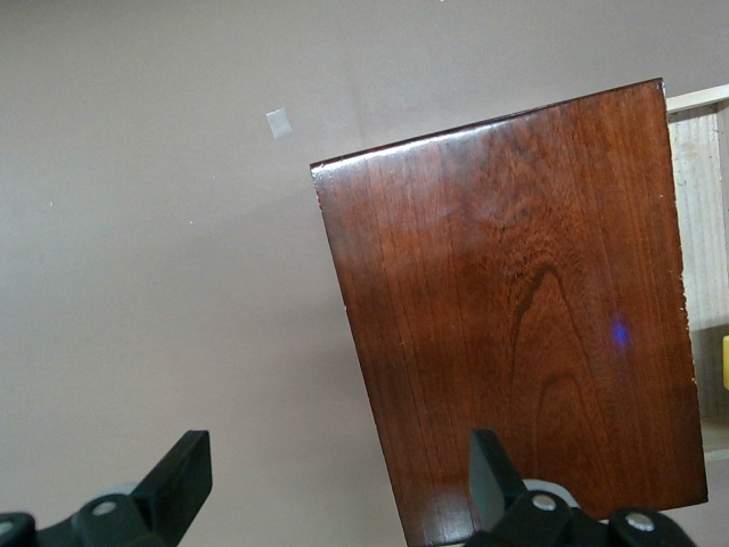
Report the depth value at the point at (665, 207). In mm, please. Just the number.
320
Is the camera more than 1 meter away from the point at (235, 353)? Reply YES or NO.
NO
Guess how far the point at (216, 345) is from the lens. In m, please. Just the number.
0.584
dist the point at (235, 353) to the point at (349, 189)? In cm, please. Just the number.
34.3
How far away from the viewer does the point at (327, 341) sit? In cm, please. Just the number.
57.4
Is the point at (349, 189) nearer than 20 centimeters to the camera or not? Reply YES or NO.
NO
